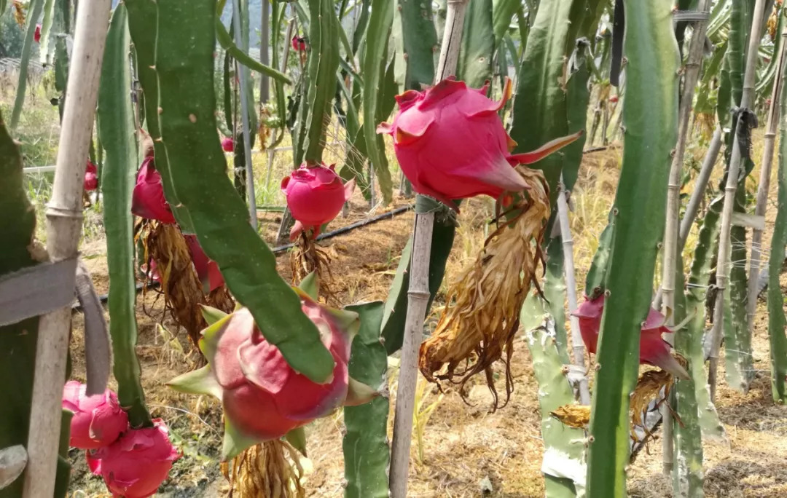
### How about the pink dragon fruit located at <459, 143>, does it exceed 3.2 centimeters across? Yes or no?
Yes.

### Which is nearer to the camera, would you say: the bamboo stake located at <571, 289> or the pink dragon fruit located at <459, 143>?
The pink dragon fruit.

